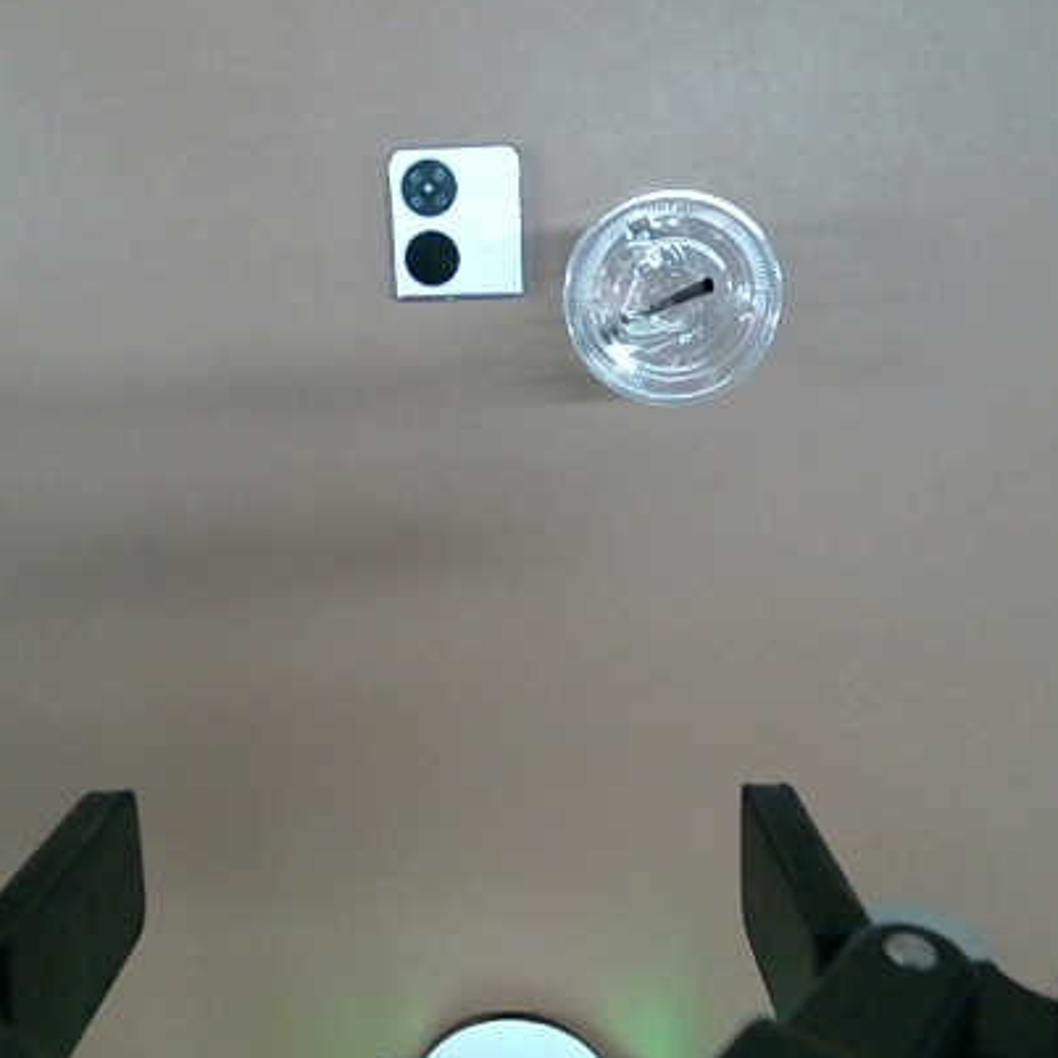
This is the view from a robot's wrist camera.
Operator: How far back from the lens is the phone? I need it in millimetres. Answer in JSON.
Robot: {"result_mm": 592}
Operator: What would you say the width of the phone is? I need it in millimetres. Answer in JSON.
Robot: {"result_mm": 77}
